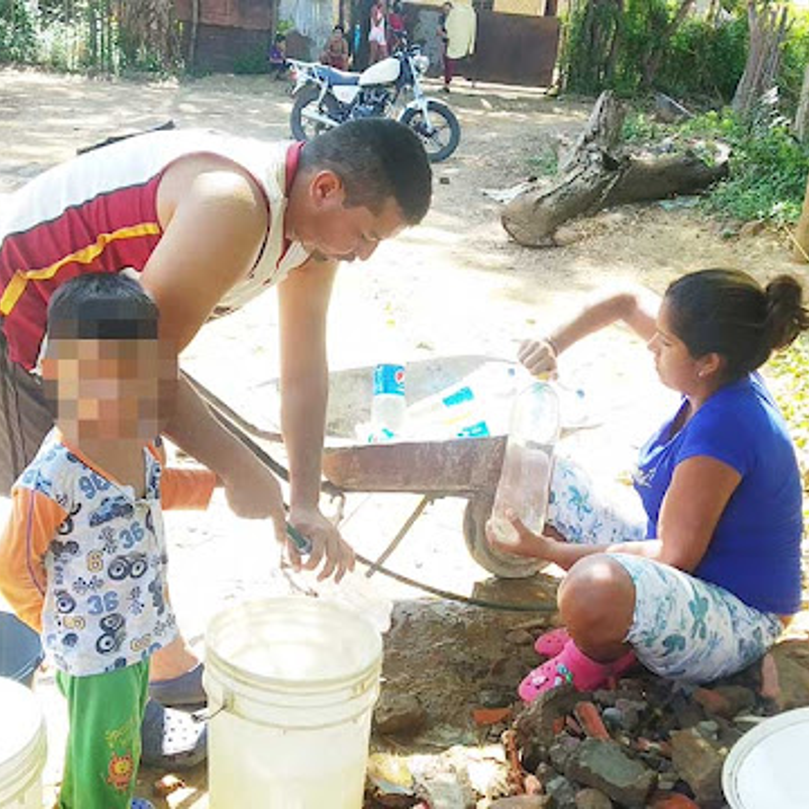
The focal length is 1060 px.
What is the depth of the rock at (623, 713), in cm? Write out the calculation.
Edges: (601, 711), (644, 711)
Real size ~ 10.6 cm
Size in pixels = 644 - 601 = 43 px
Depth = focal length * real size / size in pixels = 1060 * 10.6 / 43 = 261.3 cm
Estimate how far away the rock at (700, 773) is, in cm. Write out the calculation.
Edges: (697, 730), (697, 802)
Real size ~ 15.6 cm
Size in pixels = 802 - 730 = 72 px
Depth = focal length * real size / size in pixels = 1060 * 15.6 / 72 = 229.7 cm
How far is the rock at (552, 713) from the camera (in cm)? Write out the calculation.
Edges: (516, 731), (581, 696)
Real size ~ 18.0 cm
Size in pixels = sqrt((581 - 516)**2 + (731 - 696)**2) = 74 px
Depth = focal length * real size / size in pixels = 1060 * 18.0 / 74 = 257.8 cm
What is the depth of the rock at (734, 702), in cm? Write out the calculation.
Edges: (715, 693), (754, 693)
Real size ~ 9.6 cm
Size in pixels = 754 - 715 = 39 px
Depth = focal length * real size / size in pixels = 1060 * 9.6 / 39 = 260.9 cm
